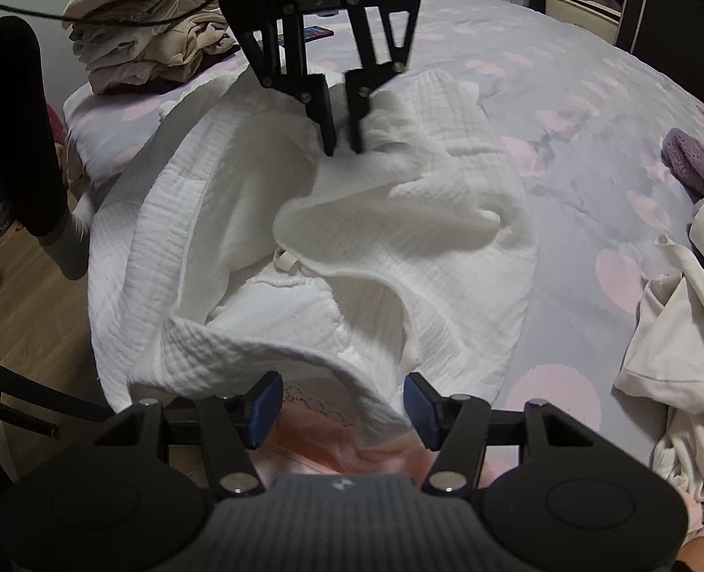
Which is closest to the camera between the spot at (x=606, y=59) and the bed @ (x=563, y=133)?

the bed @ (x=563, y=133)

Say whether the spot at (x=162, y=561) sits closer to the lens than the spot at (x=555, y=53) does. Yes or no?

yes

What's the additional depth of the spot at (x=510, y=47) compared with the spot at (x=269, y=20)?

45.8 cm

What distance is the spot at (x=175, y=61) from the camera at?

41.5 cm

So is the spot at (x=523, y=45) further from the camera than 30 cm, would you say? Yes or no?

yes

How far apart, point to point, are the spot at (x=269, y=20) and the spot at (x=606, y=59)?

115.7 cm

